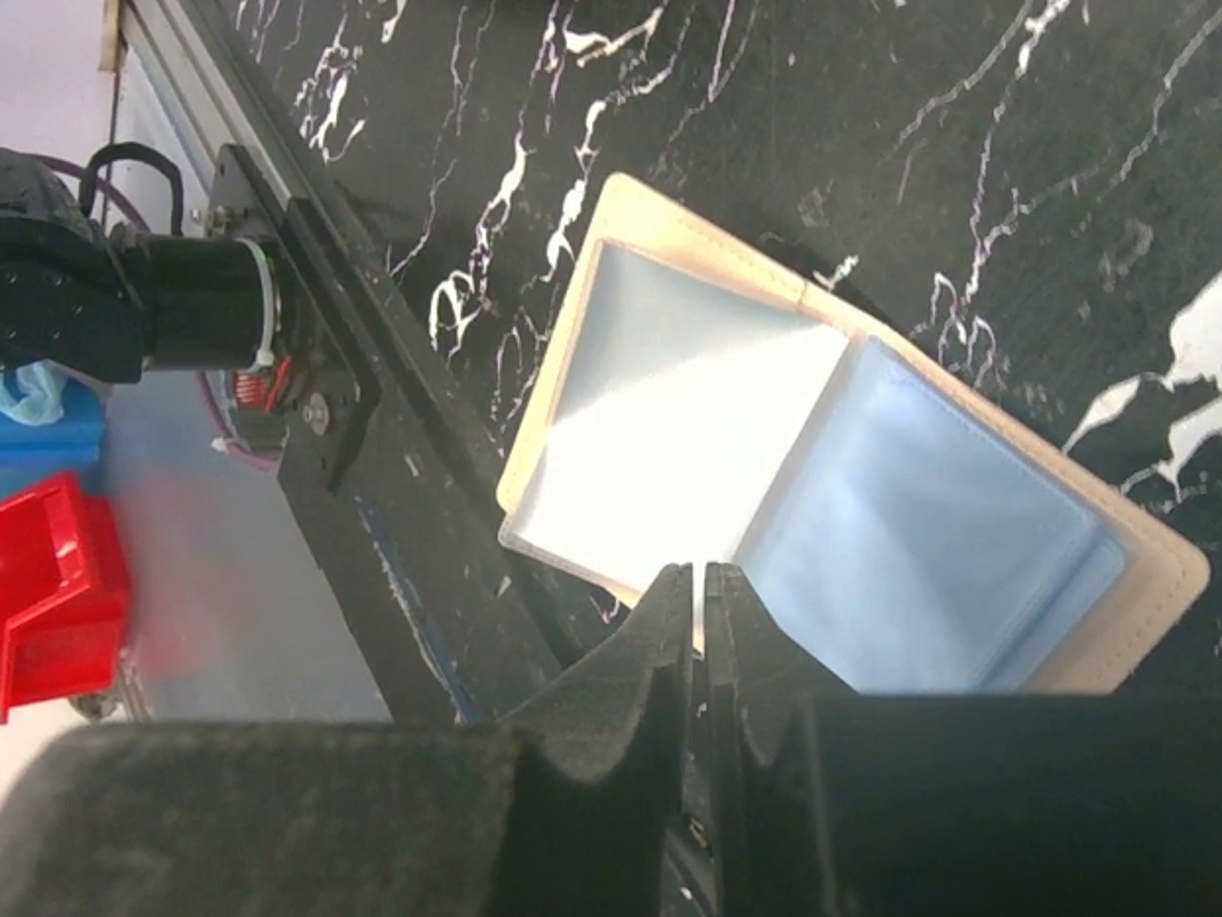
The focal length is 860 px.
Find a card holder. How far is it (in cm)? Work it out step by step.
Position in the image: (929, 559)
Endpoints: (791, 454), (1045, 656)
Apparent size = √((1045 - 791)² + (656 - 454)²) = 325 px
Physical size ≈ 7.0 cm
Depth = focal length × physical size / apparent size = 860 × 7.0 / 325 = 18.5 cm
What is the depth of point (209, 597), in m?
0.551
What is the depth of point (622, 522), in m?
0.221
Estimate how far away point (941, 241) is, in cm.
18.0
